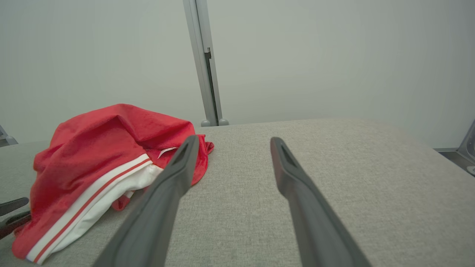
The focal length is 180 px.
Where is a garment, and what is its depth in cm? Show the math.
Position in the image: (100, 163)
Edges: (53, 134), (121, 210)
Size in pixels = √((121 − 53)² + (210 − 134)²) = 102 px
Actual size ≈ 11.8 cm
Depth = focal length × actual size ÷ size in pixels = 180 × 11.8 ÷ 102 = 20.8 cm
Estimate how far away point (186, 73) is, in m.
0.621
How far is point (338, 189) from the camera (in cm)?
22.0
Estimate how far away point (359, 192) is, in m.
0.215
